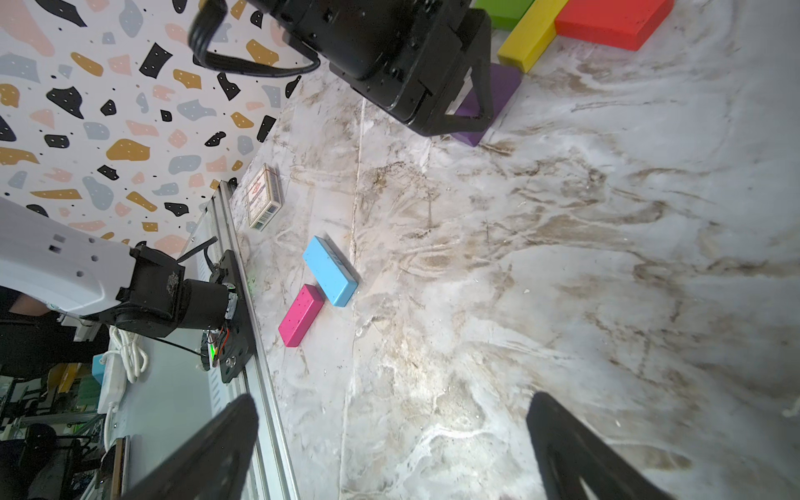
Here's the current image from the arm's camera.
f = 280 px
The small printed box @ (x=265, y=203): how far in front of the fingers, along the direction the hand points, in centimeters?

Around 33.2 centimeters to go.

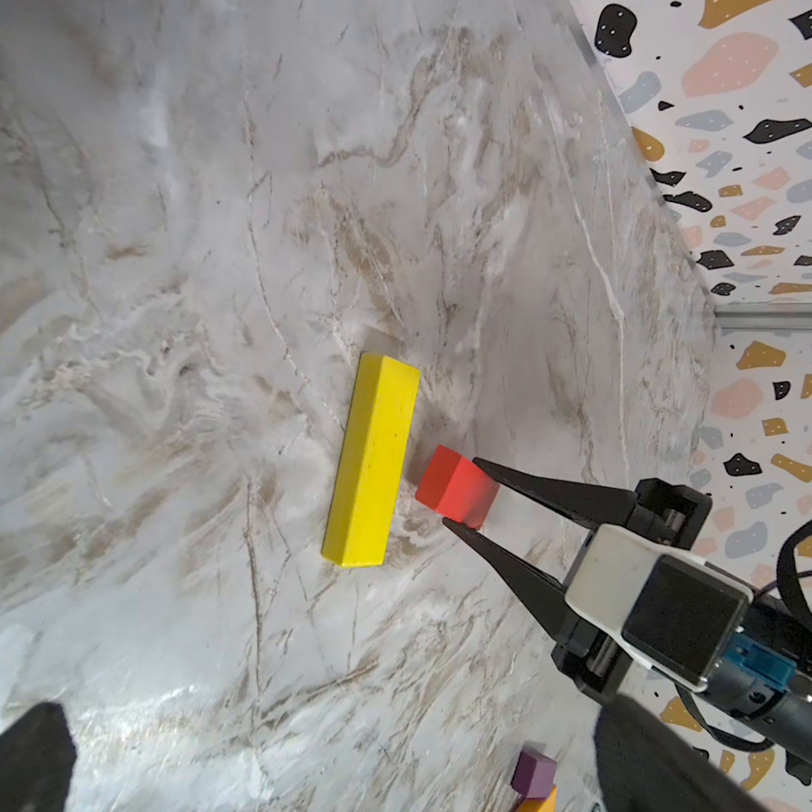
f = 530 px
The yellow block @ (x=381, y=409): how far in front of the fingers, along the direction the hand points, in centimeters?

Around 15.0 centimeters to go.

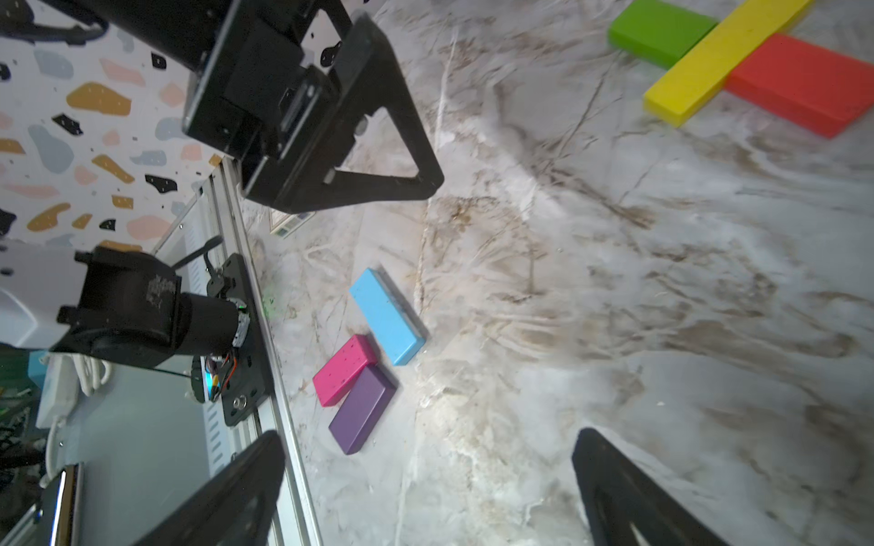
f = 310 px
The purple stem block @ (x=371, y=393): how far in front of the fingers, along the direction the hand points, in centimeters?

Around 11.7 centimeters to go.

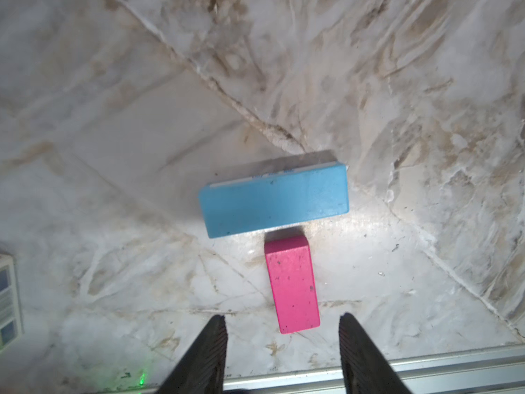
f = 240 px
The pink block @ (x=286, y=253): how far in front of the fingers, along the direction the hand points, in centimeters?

Around 5.1 centimeters to go.

